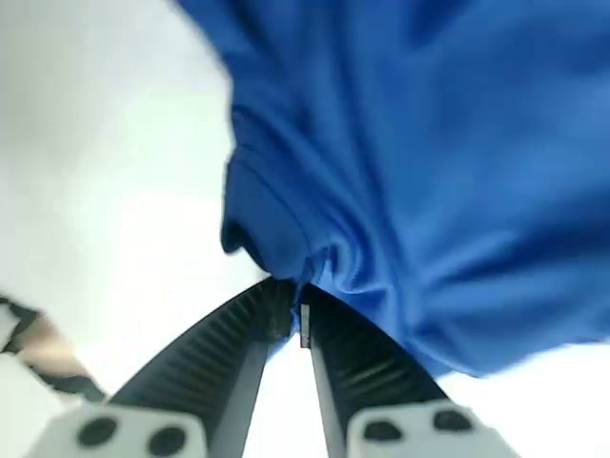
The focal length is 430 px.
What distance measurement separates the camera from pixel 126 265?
167mm

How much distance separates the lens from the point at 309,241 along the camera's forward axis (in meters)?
0.13

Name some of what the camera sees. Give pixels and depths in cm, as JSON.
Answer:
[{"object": "table", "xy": [96, 143], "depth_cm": 14.4}]

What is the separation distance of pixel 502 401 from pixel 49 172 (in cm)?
20.1

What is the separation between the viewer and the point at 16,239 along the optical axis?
165 millimetres

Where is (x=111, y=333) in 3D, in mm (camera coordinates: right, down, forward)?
(-80, 47, 185)

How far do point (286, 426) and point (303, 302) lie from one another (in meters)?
0.11

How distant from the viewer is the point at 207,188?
14.9cm

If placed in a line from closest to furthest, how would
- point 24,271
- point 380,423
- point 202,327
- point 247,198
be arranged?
point 380,423 < point 202,327 < point 247,198 < point 24,271

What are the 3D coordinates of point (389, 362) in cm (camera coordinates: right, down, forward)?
(2.0, 3.1, 9.5)

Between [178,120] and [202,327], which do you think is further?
[178,120]

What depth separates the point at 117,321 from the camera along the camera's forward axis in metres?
0.18

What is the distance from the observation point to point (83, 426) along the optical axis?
7.3cm

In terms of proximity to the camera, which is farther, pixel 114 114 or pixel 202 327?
pixel 114 114

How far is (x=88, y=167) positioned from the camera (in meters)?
0.15

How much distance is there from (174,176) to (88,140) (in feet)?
0.10

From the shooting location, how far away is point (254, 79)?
0.398ft

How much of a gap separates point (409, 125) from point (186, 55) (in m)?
0.07
